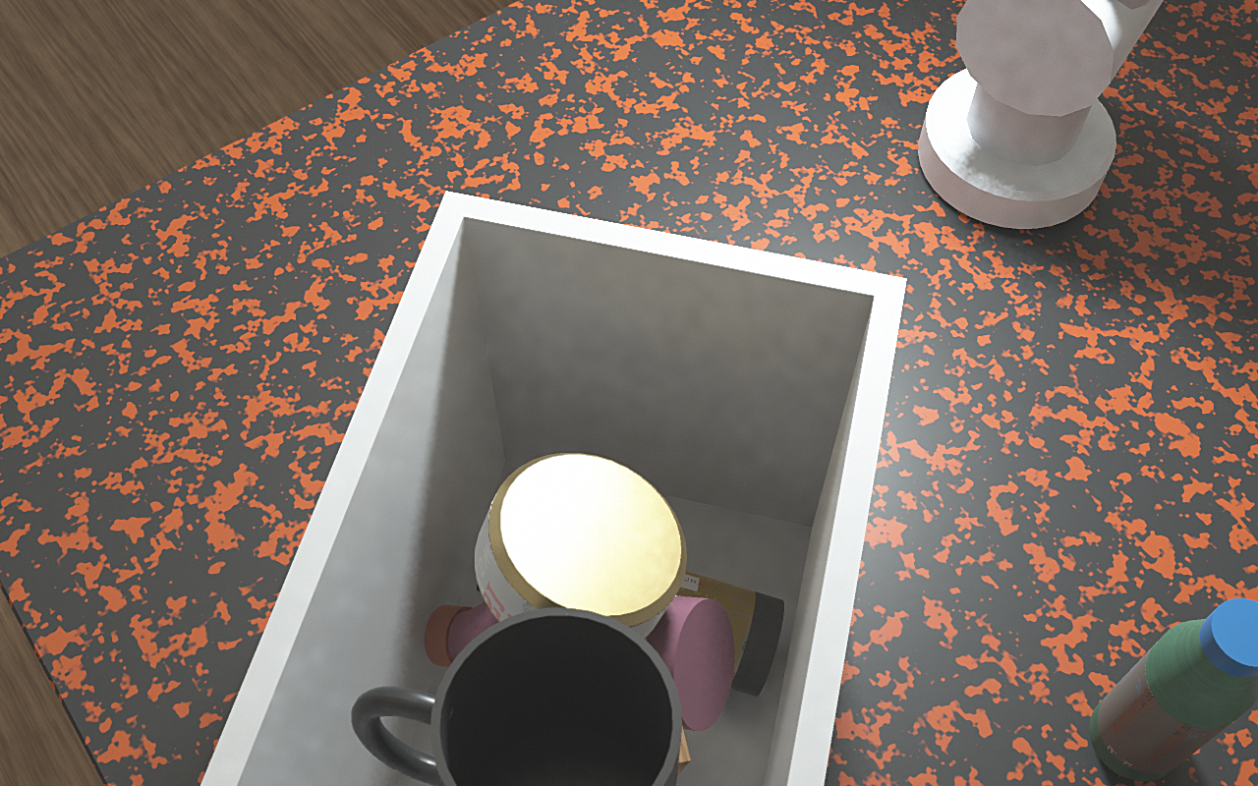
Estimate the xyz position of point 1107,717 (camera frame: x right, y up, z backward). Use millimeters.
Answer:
(234, -159, -637)

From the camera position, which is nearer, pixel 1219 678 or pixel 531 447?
pixel 1219 678

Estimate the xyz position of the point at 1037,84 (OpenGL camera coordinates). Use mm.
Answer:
(232, 175, -739)

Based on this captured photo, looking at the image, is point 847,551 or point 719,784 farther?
point 719,784

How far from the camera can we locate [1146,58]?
913mm

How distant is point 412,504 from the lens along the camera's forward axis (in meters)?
0.570

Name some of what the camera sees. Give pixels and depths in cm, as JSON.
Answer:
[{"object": "bottle", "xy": [1179, 694], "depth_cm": 56.6}]

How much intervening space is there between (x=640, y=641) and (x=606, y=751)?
9.7 centimetres

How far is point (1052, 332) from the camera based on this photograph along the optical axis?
2.596 feet

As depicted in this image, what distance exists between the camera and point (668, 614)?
0.556 m

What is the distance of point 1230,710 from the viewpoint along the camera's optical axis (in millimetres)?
561

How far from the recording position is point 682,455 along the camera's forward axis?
687 mm

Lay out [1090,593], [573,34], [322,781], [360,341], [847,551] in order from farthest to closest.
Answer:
[573,34] → [360,341] → [1090,593] → [322,781] → [847,551]

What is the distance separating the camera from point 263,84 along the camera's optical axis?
7.013 feet

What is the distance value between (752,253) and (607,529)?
5.11 inches

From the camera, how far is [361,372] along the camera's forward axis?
0.777 metres

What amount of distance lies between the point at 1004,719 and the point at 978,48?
0.372 meters

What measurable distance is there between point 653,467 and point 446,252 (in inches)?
8.17
